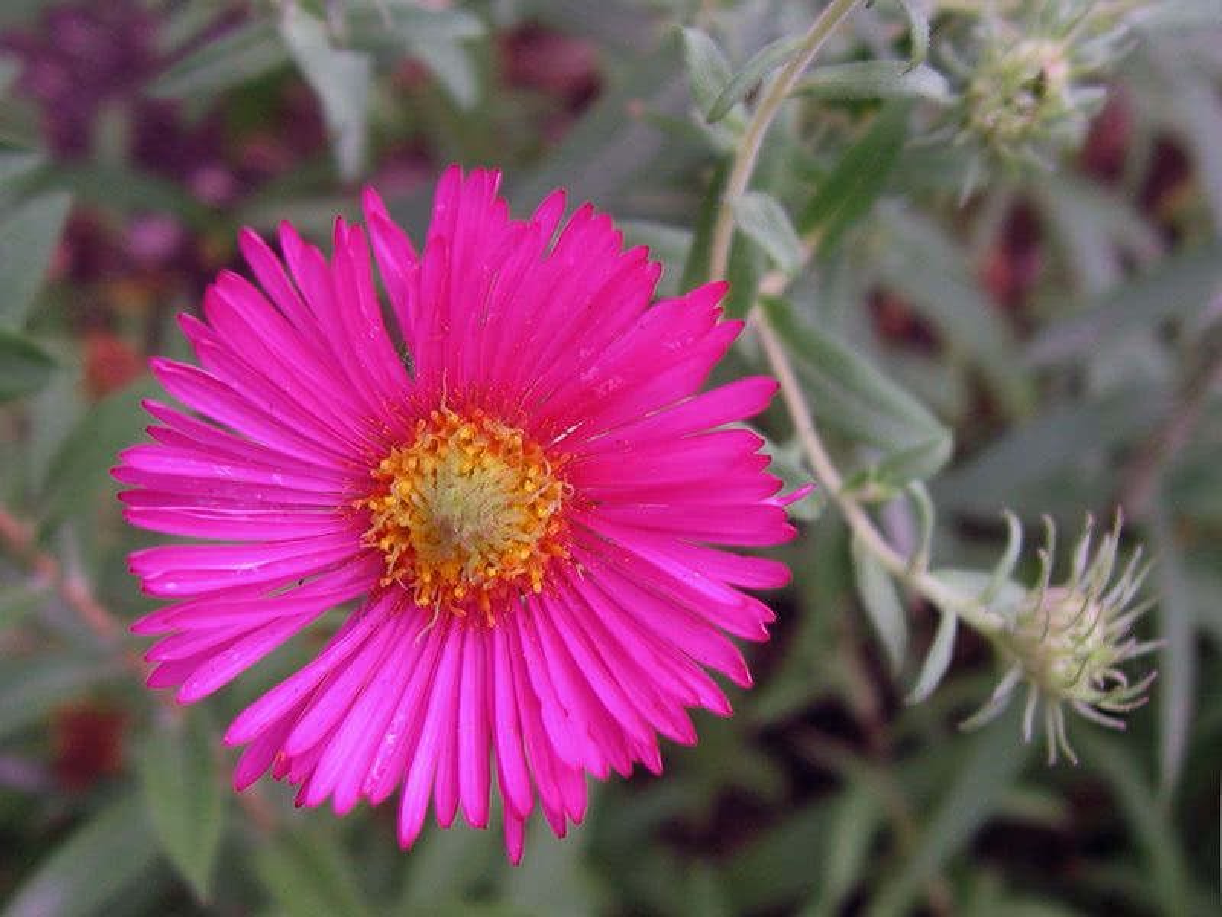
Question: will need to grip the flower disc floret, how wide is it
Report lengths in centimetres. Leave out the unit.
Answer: 1.3

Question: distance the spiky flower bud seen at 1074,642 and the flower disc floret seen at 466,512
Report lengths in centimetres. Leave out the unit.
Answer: 4.0

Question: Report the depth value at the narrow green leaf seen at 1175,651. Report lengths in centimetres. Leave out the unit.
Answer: 13.8

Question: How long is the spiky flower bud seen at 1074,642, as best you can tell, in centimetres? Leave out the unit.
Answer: 1.6

